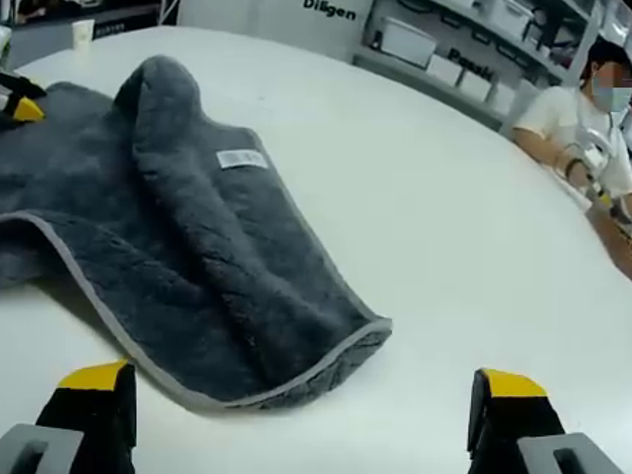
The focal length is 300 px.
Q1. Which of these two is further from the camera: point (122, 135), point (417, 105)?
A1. Point (417, 105).

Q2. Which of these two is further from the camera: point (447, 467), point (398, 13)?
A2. Point (398, 13).

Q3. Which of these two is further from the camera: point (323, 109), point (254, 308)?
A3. Point (323, 109).

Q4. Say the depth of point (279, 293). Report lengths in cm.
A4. Approx. 17.9 cm.

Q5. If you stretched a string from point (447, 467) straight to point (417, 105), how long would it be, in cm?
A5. Approx. 80.3 cm.

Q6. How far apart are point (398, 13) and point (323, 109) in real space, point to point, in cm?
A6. Approx. 227.8 cm.

